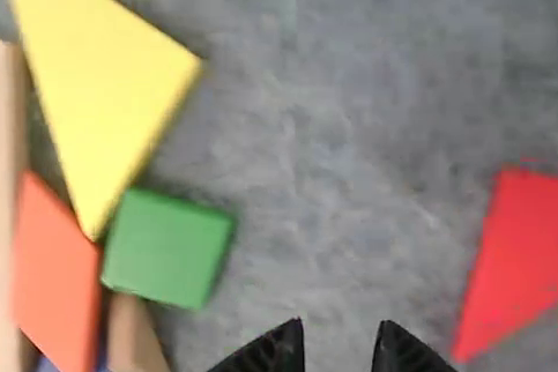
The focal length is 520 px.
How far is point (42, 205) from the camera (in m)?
0.17
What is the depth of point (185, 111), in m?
0.17
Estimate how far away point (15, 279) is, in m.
0.18
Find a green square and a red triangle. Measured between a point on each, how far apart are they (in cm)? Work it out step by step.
Green square: pixel (168, 246), depth ≈ 17.2 cm
Red triangle: pixel (555, 248), depth ≈ 17.5 cm
Offset across the image ≈ 12.8 cm
Depth offset = 17.5 - 17.2 = 0.3 cm
Straight-line distance = √(offset across the image² + depth offset²) = √(12.8² + 0.3²) = 12.8 cm
